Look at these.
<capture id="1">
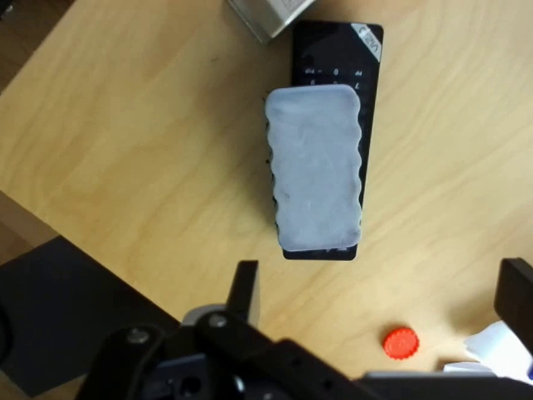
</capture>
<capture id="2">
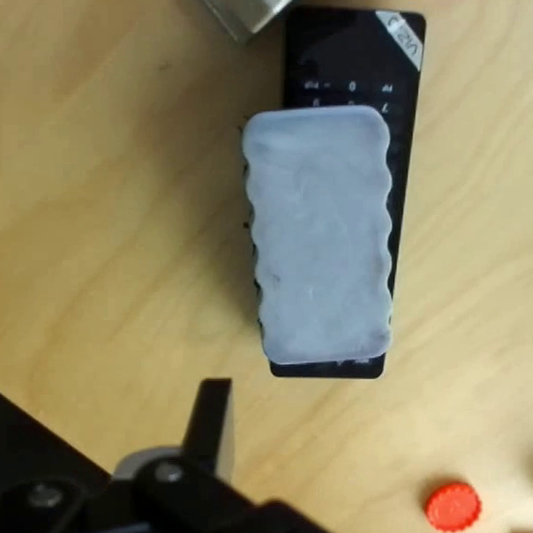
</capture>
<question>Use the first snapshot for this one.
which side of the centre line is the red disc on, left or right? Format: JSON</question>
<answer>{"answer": "right"}</answer>
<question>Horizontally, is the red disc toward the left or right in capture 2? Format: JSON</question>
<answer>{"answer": "right"}</answer>
